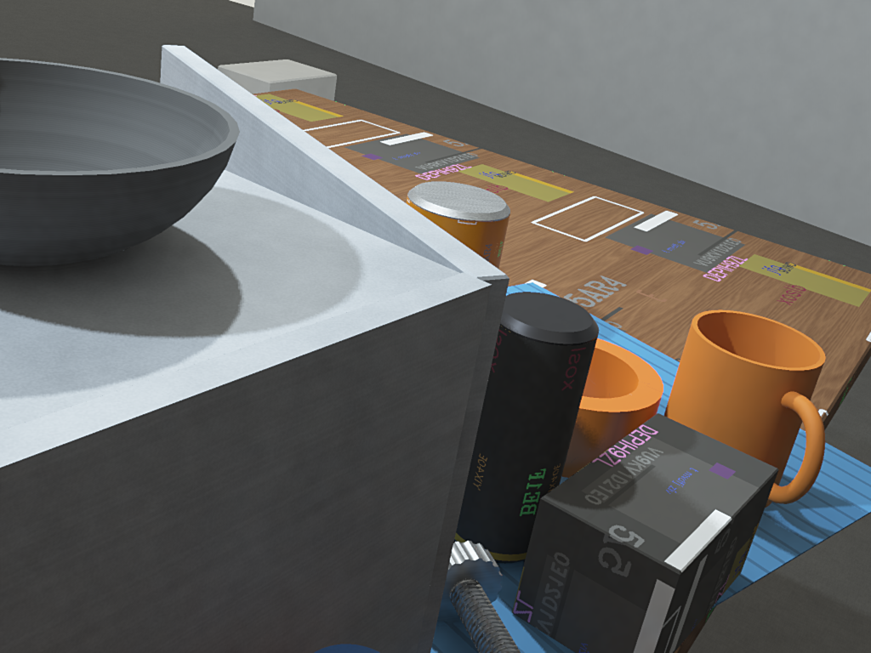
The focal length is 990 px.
[request] Could you check if the box at (642, 541) is closer to the camera than 300 mm? (Y/N)
[reply] N.
[request] If I'm looking through this camera, how far away is the mug at (752, 392) (mm)?
[reply] 561 mm.
[request] How far apart, point to point, are the box at (642, 541) and the bolt at (475, 598) (mm)?
[reply] 79 mm.
[request] Find the distance between the bolt at (475, 598) and the camera. Use mm.
[reply] 445 mm.
[request] I'd like to know the distance between pixel (711, 134) and the mug at (752, 392). Use mm.
[reply] 3546 mm.
[request] Find the depth of the can at (526, 420). Use mm.
[reply] 472 mm.
[request] Tell me which of pixel (711, 134) and pixel (735, 576) sits nearer to the lens.
[reply] Pixel (735, 576).
[request] What distance separates pixel (454, 564) from the camera (mm)?
[reply] 448 mm.
